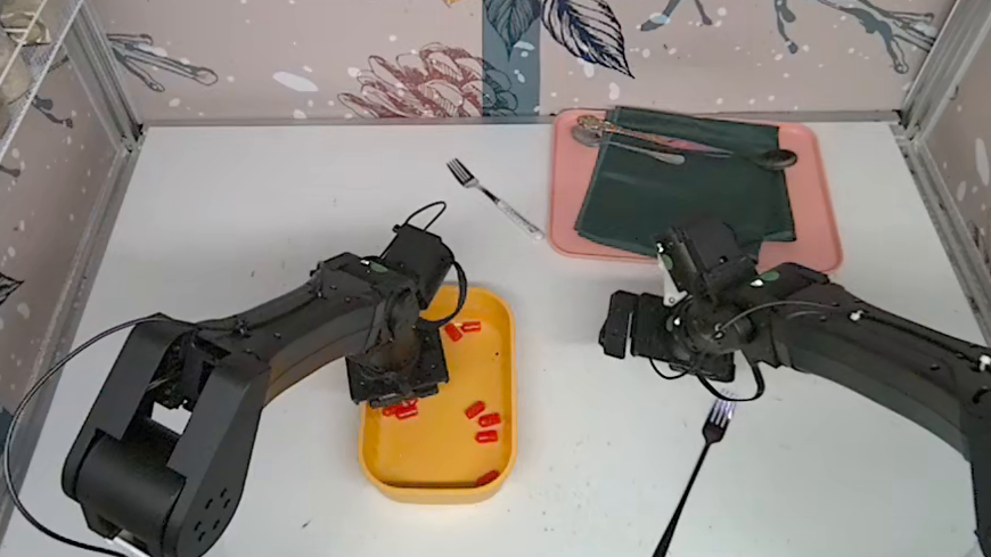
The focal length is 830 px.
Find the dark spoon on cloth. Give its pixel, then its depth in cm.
(596, 129), 120.9 cm
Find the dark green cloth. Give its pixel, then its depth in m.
(633, 197), 1.149 m
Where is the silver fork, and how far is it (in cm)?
(533, 229), 110.1 cm
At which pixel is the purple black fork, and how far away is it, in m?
(720, 416), 0.928 m
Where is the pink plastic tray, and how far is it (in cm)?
(813, 248), 107.9 cm
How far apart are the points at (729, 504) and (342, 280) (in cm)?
49.3
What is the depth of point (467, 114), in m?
1.263
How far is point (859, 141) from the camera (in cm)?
120.7
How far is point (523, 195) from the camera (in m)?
1.134
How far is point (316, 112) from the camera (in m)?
1.267
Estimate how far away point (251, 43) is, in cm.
117.2
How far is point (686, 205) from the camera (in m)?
1.137
